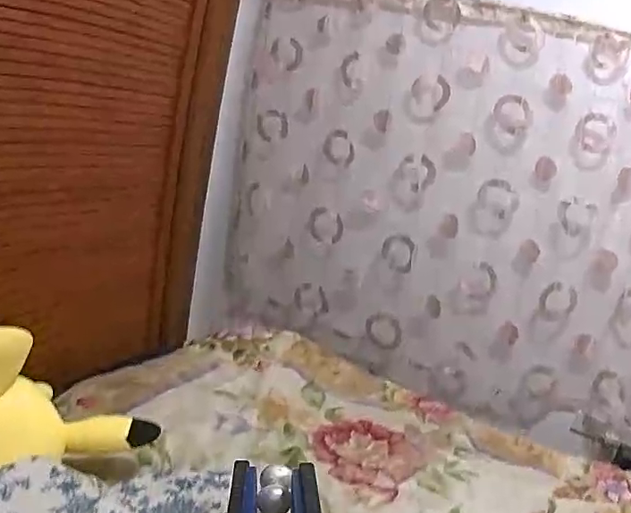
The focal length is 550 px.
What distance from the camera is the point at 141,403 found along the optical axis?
42.22 inches

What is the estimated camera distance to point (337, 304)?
2285mm

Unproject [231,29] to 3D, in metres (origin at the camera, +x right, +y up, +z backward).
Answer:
(-0.334, 0.965, -2.170)

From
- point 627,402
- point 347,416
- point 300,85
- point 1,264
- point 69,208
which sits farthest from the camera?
point 300,85

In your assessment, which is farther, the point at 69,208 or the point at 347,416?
the point at 347,416

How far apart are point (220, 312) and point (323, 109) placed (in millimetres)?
1032

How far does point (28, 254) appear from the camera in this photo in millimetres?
1004

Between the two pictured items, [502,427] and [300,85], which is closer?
[502,427]

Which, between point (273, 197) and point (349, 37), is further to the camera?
point (273, 197)

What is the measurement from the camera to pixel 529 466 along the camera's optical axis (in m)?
1.213

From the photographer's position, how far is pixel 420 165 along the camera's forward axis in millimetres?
2097

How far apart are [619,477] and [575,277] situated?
87.4 centimetres

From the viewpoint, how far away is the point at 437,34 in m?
2.014

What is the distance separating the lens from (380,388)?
4.859ft

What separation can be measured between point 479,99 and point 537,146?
0.910ft

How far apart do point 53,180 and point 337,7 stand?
1564 mm

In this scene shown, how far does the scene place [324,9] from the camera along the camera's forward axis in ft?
7.126

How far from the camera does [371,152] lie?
2165mm

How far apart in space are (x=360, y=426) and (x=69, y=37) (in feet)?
3.570

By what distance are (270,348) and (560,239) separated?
1.165 metres

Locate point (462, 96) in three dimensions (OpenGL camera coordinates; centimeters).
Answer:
(56.2, 62.1, -200.5)

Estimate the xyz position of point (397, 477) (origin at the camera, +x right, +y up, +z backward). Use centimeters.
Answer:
(17.9, -46.0, -108.9)

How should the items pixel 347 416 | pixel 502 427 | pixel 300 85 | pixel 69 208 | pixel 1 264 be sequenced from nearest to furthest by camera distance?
1. pixel 1 264
2. pixel 69 208
3. pixel 347 416
4. pixel 502 427
5. pixel 300 85
